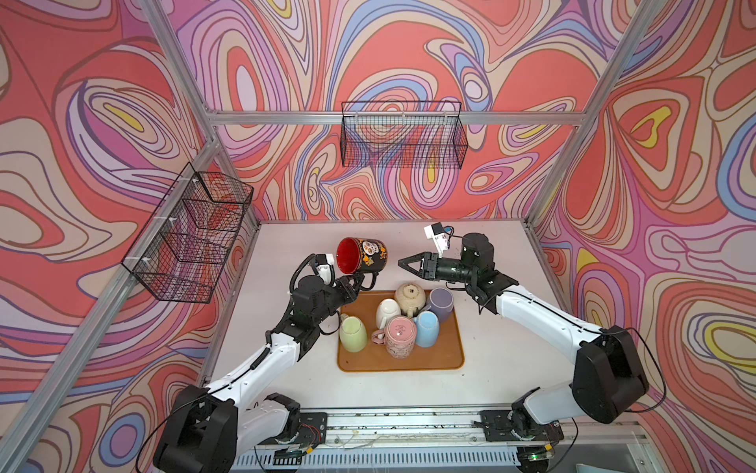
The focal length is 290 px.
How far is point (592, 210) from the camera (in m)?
0.909
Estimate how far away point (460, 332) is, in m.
0.918
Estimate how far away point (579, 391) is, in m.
0.468
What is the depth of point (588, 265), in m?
0.932
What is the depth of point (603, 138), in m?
0.857
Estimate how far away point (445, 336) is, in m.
0.908
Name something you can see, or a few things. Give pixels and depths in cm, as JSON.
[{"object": "pink floral mug", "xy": [399, 332], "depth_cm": 79.8}, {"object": "white cream mug", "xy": [385, 310], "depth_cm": 85.3}]
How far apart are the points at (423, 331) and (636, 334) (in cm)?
47.8
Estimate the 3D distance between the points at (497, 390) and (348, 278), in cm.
53.6
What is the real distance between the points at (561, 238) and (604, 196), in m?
0.248
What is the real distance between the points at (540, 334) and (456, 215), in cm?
79.8
